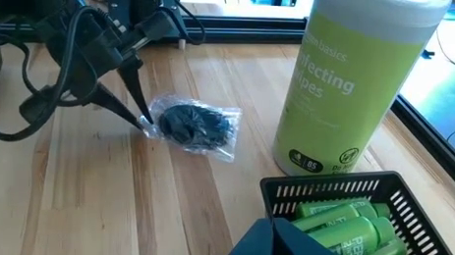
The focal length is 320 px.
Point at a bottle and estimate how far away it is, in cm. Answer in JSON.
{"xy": [369, 33], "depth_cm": 24.4}
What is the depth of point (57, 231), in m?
0.294
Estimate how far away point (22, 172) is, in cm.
33.2
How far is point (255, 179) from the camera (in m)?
0.374
